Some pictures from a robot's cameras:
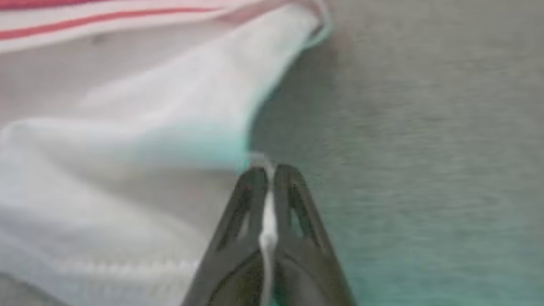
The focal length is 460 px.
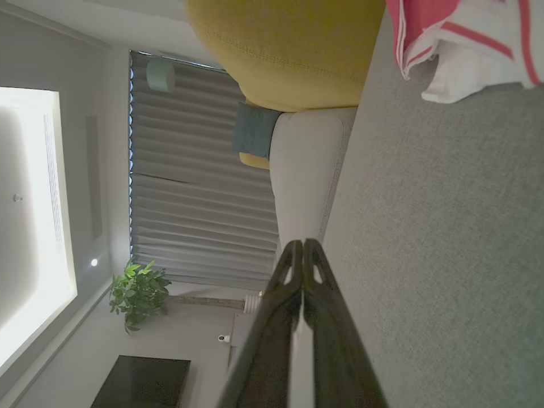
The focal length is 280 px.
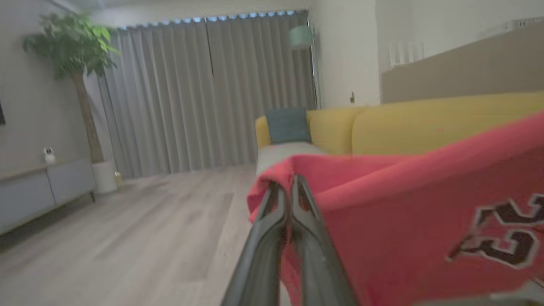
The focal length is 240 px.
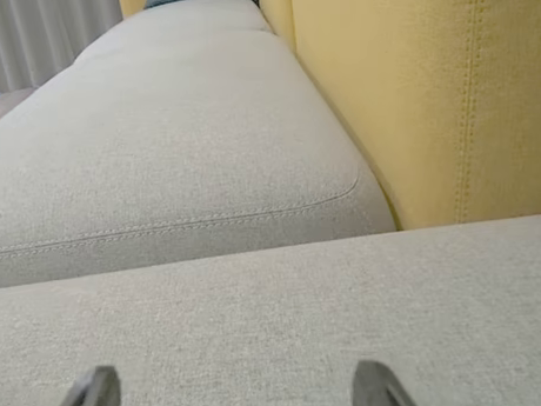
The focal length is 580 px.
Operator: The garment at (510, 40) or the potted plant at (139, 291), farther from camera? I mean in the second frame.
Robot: The potted plant
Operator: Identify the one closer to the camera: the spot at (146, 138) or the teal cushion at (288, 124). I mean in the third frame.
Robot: The teal cushion at (288, 124)
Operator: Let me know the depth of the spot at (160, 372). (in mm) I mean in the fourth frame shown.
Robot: 239 millimeters
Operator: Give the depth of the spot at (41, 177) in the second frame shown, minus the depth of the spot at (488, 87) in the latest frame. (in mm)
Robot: 2417 millimeters
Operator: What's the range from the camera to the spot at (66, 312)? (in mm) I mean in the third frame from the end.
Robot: 3294 millimeters
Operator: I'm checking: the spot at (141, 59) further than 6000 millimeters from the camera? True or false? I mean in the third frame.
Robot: False
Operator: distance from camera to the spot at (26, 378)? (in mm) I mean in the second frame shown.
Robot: 2593 millimeters
